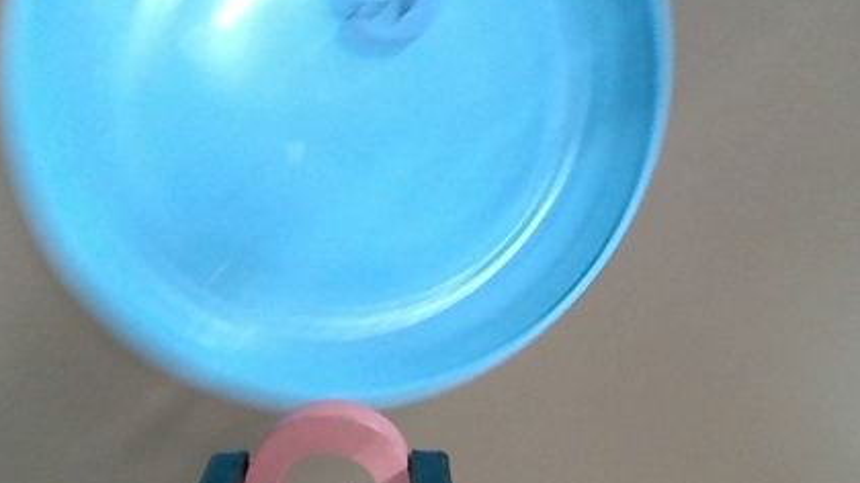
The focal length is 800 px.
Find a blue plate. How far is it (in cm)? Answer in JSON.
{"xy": [336, 44], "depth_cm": 24.8}
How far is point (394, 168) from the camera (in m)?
0.261
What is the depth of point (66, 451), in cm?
25.9
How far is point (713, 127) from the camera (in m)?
0.292
